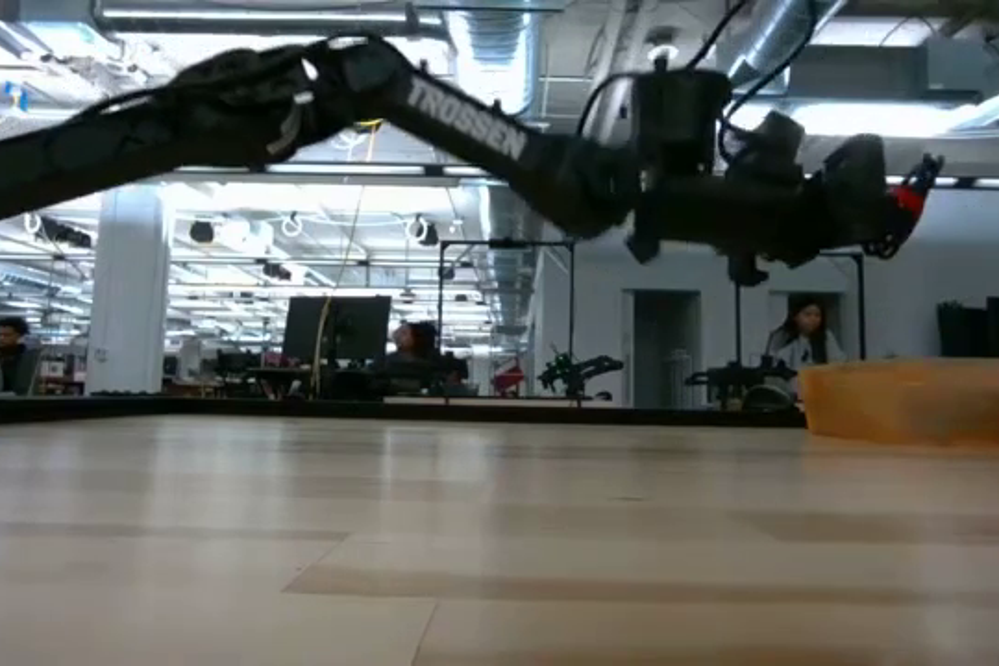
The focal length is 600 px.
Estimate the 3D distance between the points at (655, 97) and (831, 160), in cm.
13.6
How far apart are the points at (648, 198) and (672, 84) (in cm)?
9.0
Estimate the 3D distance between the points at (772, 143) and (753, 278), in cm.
12.7
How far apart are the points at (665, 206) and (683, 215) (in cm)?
1.6
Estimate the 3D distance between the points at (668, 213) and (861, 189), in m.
0.124
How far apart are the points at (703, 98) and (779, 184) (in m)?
0.087
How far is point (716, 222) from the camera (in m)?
0.453
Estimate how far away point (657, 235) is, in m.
0.451
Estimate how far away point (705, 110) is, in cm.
45.5
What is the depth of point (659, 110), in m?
0.464
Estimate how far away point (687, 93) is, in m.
0.455
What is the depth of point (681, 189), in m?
0.445
